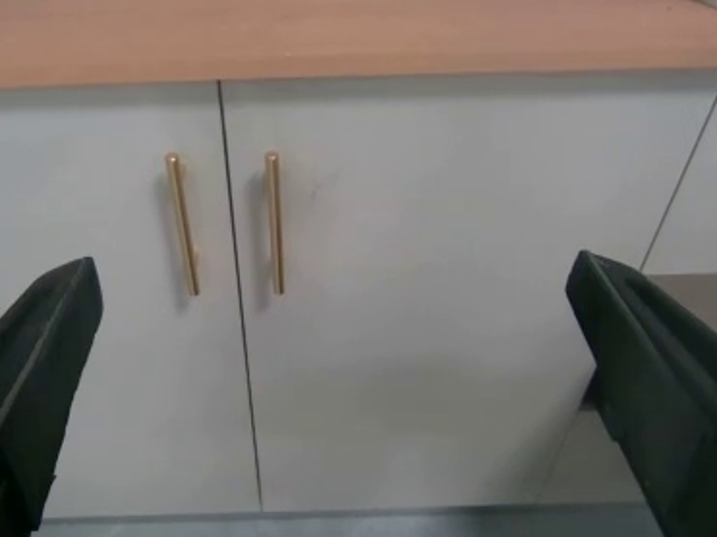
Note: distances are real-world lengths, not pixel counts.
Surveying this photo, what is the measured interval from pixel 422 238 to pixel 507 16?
0.575 ft

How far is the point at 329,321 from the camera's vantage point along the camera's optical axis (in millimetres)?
587

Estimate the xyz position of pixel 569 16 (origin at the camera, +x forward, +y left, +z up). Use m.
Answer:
(0.492, -0.151, 0.183)

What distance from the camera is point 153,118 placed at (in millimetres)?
434

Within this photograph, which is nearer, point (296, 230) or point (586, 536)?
point (296, 230)

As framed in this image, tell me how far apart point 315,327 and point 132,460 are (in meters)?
0.30

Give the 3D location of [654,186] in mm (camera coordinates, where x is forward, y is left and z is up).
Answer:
(528, -229, 64)

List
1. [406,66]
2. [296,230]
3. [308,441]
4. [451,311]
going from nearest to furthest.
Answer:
[406,66] → [296,230] → [451,311] → [308,441]

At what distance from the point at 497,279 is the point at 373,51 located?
242 mm

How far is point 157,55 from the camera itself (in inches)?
16.09

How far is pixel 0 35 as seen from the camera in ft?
1.43

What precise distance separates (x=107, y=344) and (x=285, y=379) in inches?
6.98

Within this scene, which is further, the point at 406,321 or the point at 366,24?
the point at 406,321

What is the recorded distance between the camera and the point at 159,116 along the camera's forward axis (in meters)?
0.43

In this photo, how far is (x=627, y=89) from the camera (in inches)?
18.43

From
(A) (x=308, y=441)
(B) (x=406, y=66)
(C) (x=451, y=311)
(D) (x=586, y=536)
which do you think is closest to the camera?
(B) (x=406, y=66)

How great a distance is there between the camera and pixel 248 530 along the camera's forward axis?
2.977 feet

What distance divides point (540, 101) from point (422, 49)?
96mm

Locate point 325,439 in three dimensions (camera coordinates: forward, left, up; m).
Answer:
(0.712, 0.039, -0.194)

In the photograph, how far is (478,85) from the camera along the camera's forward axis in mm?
449

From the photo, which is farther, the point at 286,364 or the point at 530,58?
the point at 286,364

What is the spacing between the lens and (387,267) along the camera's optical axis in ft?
1.80

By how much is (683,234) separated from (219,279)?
15.52 inches
